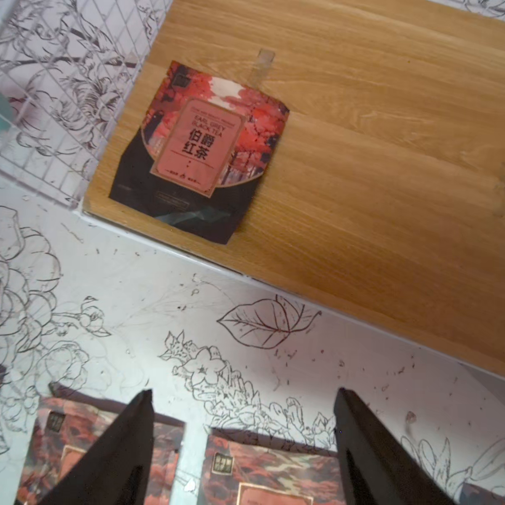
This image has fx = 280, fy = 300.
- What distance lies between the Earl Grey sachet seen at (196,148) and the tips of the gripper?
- 0.13 m
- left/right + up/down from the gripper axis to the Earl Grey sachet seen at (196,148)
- 0.03 m left, then 0.06 m up
